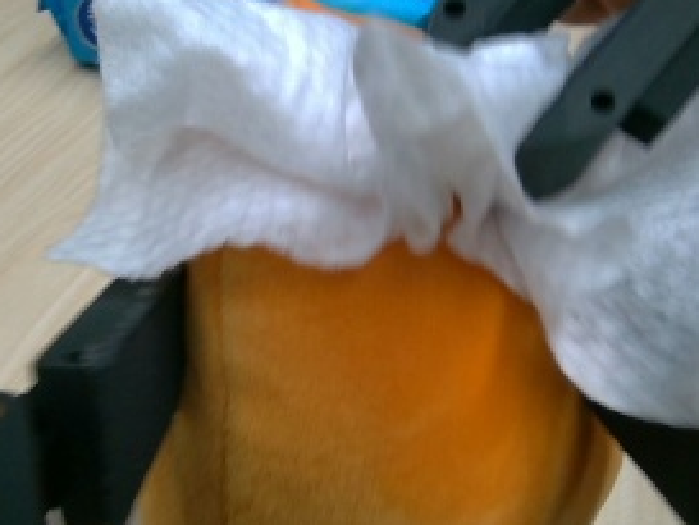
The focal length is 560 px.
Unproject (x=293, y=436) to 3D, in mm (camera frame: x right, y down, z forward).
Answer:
(-8, 26, 82)

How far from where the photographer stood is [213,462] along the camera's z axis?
8.2 cm

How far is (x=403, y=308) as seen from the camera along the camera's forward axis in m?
0.088

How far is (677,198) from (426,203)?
0.033 metres

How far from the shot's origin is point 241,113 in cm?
7.8

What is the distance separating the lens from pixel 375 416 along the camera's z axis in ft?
0.284

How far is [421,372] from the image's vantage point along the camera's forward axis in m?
0.086

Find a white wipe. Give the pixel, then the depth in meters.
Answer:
(326,139), 0.079 meters

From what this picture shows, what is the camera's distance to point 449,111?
70 mm

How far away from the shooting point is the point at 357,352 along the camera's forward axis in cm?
8.9

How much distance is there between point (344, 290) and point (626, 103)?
0.154ft

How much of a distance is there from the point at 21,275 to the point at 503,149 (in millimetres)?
201

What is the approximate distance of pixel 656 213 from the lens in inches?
2.94

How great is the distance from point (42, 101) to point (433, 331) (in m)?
0.271

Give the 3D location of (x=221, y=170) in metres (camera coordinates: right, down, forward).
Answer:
(-0.018, -0.013, 0.075)
